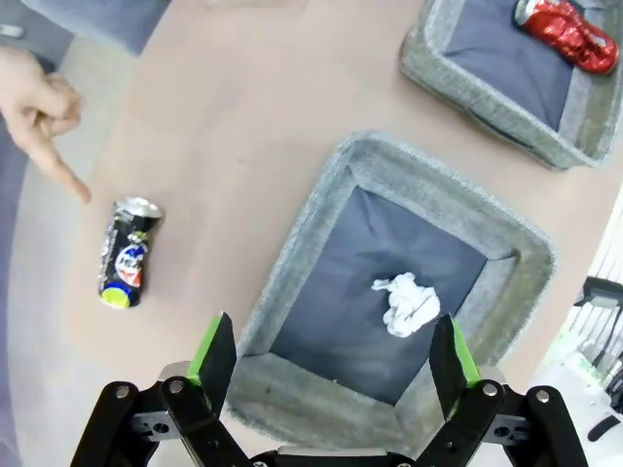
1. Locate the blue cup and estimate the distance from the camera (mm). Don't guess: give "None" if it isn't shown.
None
